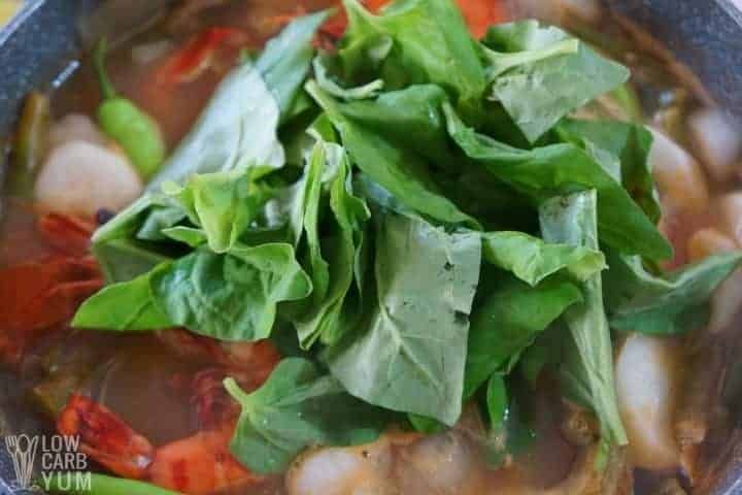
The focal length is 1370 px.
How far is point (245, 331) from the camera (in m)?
0.447
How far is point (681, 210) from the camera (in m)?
0.518
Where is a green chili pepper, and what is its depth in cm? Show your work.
Pixel: (128, 123)
Opposite edges: (93, 57), (155, 171)
Apparent size = √((155 - 93)² + (171 - 57)²) = 130 px
Actual size ≈ 5.2 cm
Distance = focal length × actual size / apparent size = 1370 × 5.2 / 130 = 54.8 cm
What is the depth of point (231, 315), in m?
0.452
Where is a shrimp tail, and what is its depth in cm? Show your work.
Pixel: (106, 437)
Opposite edges: (65, 407), (147, 469)
Apparent size = √((147 - 65)² + (469 - 407)²) = 103 px
Actual size ≈ 3.6 cm
Distance = focal length × actual size / apparent size = 1370 × 3.6 / 103 = 47.9 cm
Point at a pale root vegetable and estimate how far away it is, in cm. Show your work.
Pixel: (648, 399)
Opposite edges: (644, 335), (654, 468)
Apparent size = √((654 - 644)² + (468 - 335)²) = 133 px
Actual size ≈ 4.6 cm
Distance = focal length × actual size / apparent size = 1370 × 4.6 / 133 = 47.4 cm
